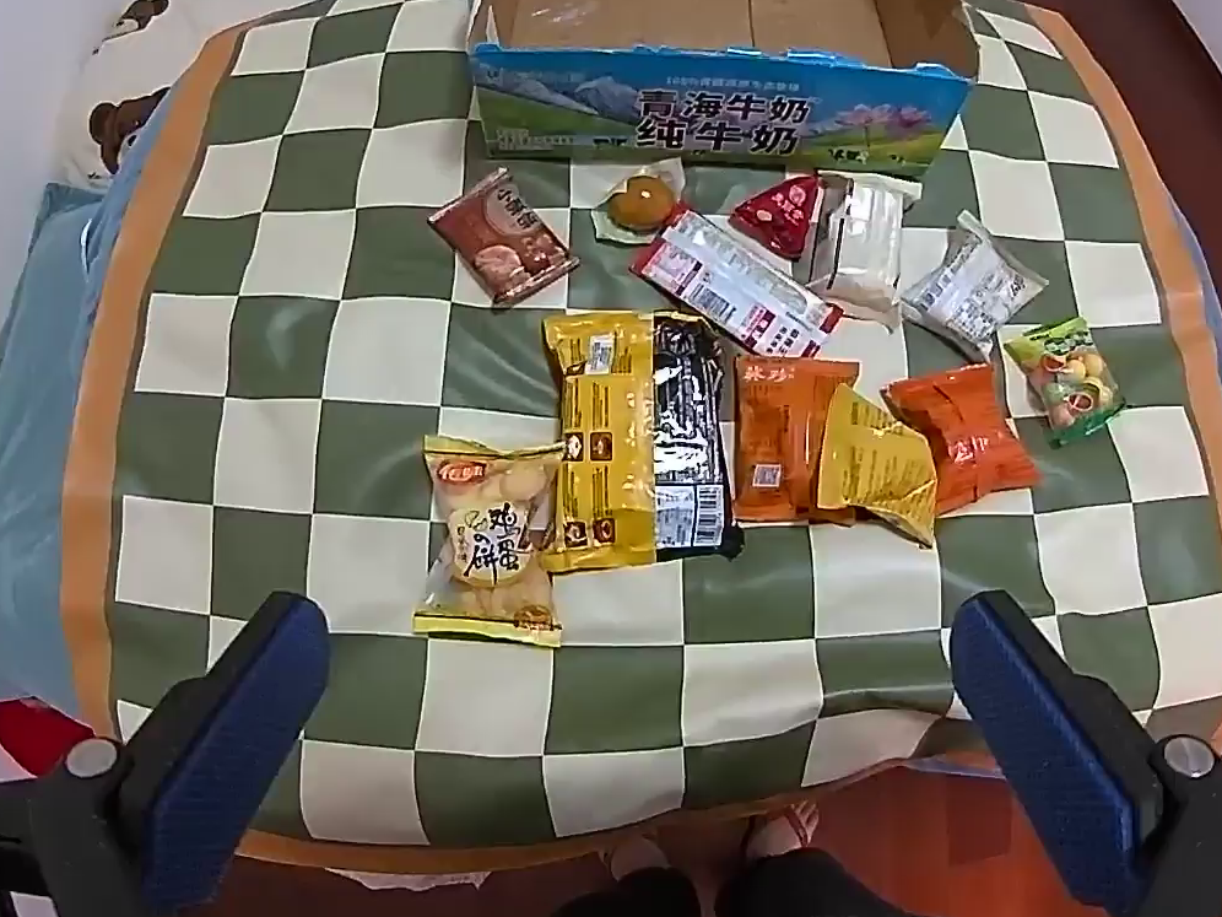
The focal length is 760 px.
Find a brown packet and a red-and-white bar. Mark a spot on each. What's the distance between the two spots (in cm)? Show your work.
Brown packet: at (502, 233), depth ≈ 46.1 cm
Red-and-white bar: at (737, 284), depth ≈ 45.5 cm
Gap across the image ≈ 14.9 cm
Depth gap = 46.1 - 45.5 = 0.6 cm
Total distance = √(gap across the image² + depth gap²) = √(14.9² + 0.6²) = 14.9 cm
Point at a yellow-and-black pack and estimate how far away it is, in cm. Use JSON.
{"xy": [638, 457], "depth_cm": 42.0}
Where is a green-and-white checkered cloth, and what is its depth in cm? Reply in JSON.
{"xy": [339, 327], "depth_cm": 43.4}
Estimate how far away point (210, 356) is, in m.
0.42
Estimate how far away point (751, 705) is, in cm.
37.8
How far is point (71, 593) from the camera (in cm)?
36.7
